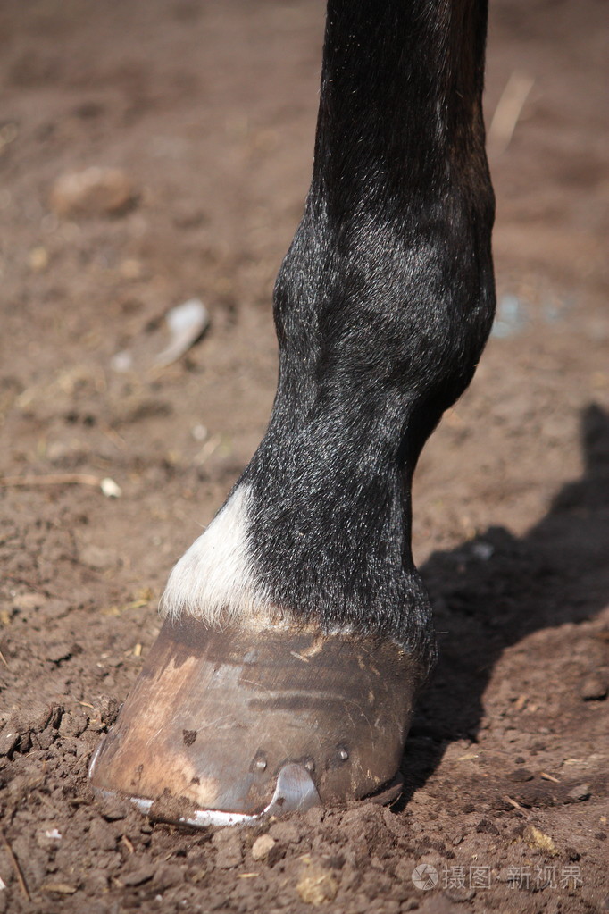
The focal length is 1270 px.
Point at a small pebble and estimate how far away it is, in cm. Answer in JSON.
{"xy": [91, 192], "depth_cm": 66.7}
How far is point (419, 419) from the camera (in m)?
0.329
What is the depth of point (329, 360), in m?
0.320
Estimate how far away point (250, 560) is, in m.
0.311
